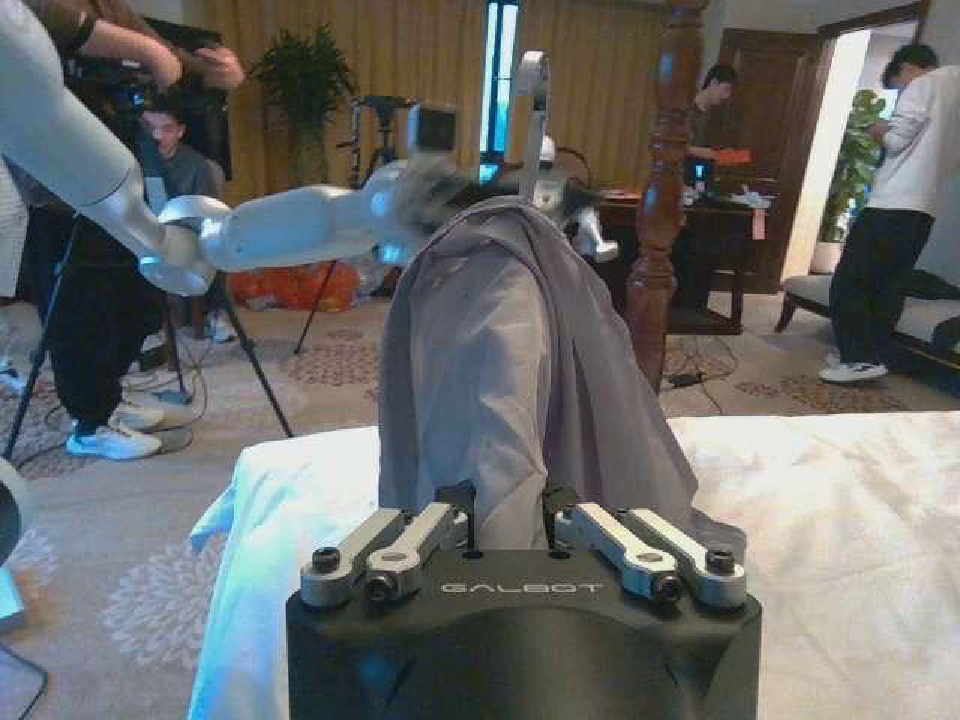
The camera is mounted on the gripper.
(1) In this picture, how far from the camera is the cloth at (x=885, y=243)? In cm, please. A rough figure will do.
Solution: That's 293 cm.
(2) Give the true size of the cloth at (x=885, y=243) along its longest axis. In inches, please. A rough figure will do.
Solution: I'd put the cloth at (x=885, y=243) at 32 in.
